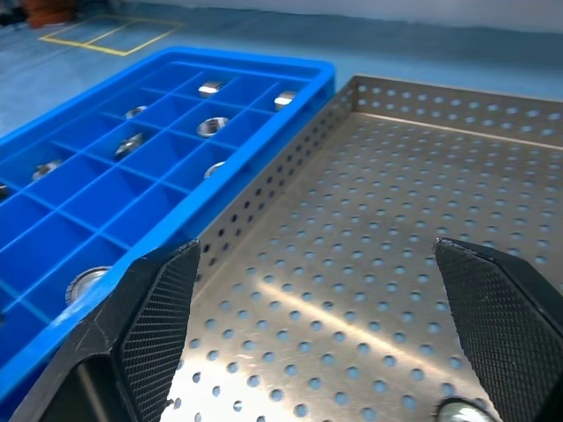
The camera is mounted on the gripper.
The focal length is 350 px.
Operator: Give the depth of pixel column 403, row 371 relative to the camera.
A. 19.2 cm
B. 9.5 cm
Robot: A
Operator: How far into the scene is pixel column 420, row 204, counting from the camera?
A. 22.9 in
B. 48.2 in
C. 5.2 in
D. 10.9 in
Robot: D
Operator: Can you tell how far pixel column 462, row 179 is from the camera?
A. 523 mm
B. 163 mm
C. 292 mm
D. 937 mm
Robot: C
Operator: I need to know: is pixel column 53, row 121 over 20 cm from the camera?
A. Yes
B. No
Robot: A
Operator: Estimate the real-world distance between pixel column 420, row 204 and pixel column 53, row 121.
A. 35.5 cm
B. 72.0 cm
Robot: A
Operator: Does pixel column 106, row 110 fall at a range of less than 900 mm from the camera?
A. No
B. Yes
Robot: B
